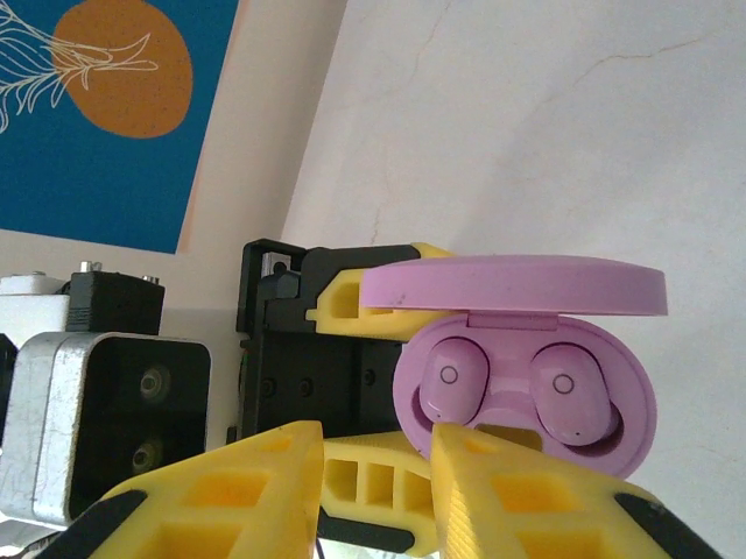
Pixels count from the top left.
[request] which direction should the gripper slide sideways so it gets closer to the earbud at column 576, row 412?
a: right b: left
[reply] a
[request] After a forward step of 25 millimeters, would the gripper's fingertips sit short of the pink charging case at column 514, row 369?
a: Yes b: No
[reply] b
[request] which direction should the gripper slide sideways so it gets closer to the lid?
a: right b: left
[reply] a
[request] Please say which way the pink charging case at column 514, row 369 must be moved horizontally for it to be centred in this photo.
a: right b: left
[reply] b
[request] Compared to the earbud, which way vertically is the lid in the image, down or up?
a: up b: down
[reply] a
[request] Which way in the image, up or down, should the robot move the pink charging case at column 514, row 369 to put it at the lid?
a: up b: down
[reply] a
